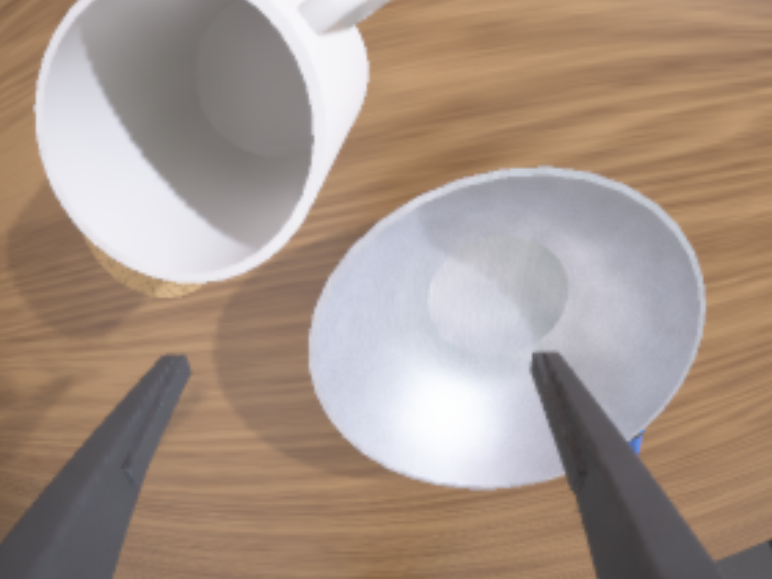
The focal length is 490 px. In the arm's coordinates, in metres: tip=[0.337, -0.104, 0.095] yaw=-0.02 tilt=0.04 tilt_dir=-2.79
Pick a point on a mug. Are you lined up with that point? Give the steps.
Mug: at (205, 108)
Spot straight below the gripper: (374, 237)
Gap right in the image ≈ -0.084 m
Gap up in the image ≈ 0.042 m
Image right, in the arm's axes = (cos(yaw), sin(yaw)) = (cos(-0.02), sin(-0.02)) = (1.000, -0.020)
Image up, in the arm's axes = (-sin(yaw), cos(yaw)) = (0.020, 1.000)
Move = gap right × image right + gap up × image up = -0.084 × (1.000, -0.020) + 0.042 × (0.020, 1.000) = (-0.083, 0.044) m
New position = tip + move = (0.337, -0.104) + (-0.083, 0.044) = (0.254, -0.060) m
Distance to move = √((-0.083)² + 0.044²) = 0.094 m
Lined up (within 0.02 m)? 0.094 ≥ 0.02, so no
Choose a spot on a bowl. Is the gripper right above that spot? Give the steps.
Bowl: at (483, 312)
Spot straight below the gripper: (374, 237)
Gap right in the image ≈ 0.053 m
Gap up in the image ≈ -0.072 m
Image right, in the arm's axes = (cos(yaw), sin(yaw)) = (cos(-0.02), sin(-0.02)) = (1.000, -0.020)
Image up, in the arm's axes = (-sin(yaw), cos(yaw)) = (0.020, 1.000)
Move = gap right × image right + gap up × image up = 0.053 × (1.000, -0.020) + (-0.072) × (0.020, 1.000) = (0.052, -0.073) m
New position = tip + move = (0.337, -0.104) + (0.052, -0.073) = (0.389, -0.177) m
Distance to move = √(0.052² + (-0.073)²) = 0.090 m
Lined up (within 0.02 m)? 0.090 ≥ 0.02, so no
